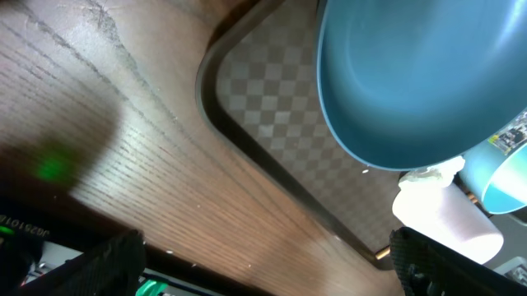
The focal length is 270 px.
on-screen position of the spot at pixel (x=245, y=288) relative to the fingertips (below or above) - below
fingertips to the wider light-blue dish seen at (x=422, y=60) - 208 millimeters
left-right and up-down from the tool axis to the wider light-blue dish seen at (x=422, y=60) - 129 millimeters to the right; 42 millimeters up
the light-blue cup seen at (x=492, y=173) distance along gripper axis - 149 millimeters
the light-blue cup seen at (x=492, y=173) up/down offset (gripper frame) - 62 millimeters down
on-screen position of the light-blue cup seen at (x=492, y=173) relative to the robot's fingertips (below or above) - above
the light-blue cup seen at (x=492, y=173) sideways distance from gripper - 220 millimeters to the right
